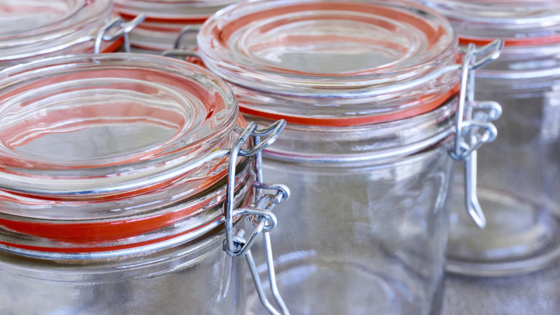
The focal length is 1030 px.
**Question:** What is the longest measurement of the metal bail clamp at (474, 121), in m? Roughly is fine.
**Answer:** approximately 0.06 m

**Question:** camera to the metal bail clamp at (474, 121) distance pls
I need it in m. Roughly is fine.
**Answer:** approximately 0.35 m

